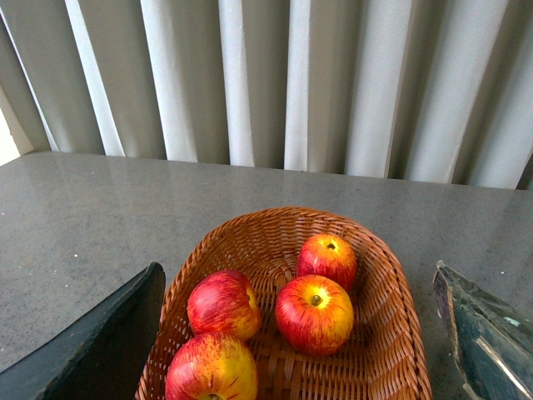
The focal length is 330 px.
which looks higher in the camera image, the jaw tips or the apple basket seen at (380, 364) the jaw tips
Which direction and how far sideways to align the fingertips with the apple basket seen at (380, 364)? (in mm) right: 97
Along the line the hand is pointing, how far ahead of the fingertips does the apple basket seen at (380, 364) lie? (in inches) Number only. 4.5
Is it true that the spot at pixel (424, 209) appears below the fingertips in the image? no
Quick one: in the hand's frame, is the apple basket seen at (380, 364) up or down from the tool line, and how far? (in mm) down: 212
